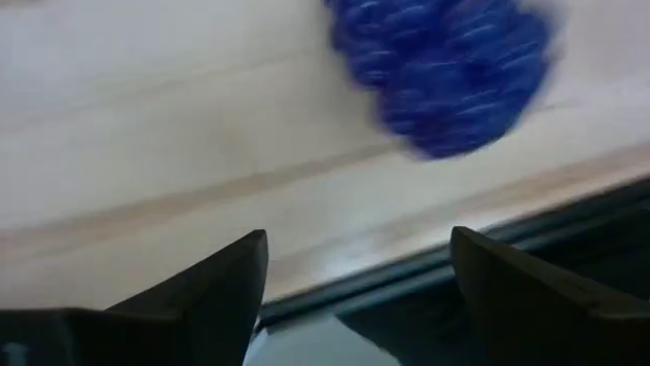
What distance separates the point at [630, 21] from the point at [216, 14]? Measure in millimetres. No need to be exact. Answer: approximately 163 mm
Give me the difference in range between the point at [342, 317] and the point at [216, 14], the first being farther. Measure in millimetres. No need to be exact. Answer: approximately 75 mm
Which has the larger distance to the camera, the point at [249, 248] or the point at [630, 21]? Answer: the point at [630, 21]
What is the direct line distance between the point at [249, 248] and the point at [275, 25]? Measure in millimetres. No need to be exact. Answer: approximately 73 mm
